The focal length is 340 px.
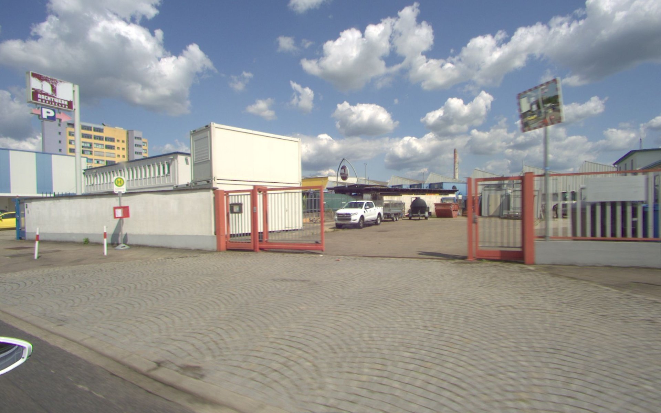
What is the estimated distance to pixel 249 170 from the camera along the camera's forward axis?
18.8 meters

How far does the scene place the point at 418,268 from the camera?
7.99 meters

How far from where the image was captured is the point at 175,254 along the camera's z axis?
11352 mm

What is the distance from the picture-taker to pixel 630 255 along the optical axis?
6.96 meters

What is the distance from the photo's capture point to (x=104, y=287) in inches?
275

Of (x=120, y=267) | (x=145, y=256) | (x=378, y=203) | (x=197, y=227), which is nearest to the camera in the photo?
(x=120, y=267)

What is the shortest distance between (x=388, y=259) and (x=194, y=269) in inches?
200

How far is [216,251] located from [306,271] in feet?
15.7

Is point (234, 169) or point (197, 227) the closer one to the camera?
point (197, 227)

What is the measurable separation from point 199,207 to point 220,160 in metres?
6.29

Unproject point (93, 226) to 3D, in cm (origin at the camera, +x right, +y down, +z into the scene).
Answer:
(-1010, 57, 1435)

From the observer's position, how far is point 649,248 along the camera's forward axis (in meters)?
6.84

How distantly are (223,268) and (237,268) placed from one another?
1.11 feet

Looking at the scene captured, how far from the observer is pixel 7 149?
162 feet

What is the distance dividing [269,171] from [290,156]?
1.94 metres

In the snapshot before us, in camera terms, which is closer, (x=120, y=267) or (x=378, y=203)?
(x=120, y=267)

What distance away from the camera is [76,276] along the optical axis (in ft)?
27.1

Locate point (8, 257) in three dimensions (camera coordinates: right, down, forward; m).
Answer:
(-10.95, 1.45, 11.47)

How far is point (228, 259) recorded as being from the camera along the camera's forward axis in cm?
1008

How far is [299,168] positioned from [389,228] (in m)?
6.88

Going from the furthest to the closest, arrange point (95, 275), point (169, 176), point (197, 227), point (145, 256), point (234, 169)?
point (169, 176), point (234, 169), point (197, 227), point (145, 256), point (95, 275)

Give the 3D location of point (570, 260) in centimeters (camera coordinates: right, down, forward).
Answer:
(523, 99, 738)

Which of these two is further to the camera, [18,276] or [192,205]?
[192,205]
